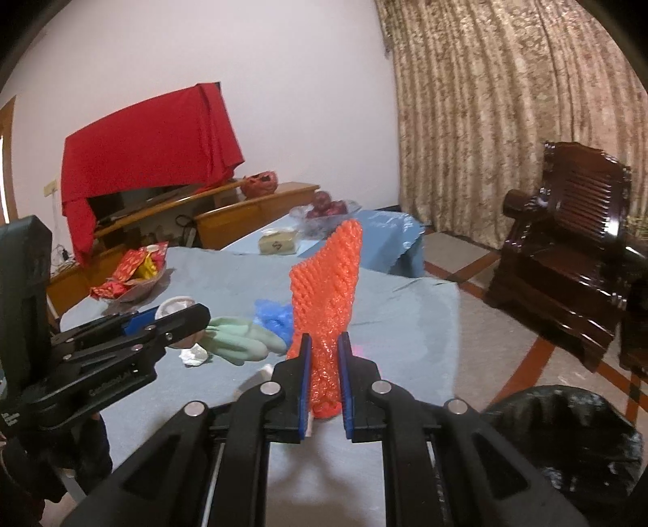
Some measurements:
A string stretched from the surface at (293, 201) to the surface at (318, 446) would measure 148 cm.
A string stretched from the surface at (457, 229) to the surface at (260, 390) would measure 240 cm.
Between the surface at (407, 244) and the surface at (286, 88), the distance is 160 cm.
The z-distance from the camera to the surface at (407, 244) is 99 cm.
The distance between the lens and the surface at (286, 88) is 155 cm.
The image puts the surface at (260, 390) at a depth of 8 cm.
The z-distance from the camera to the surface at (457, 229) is 206 cm.
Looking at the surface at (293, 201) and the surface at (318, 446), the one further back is the surface at (293, 201).
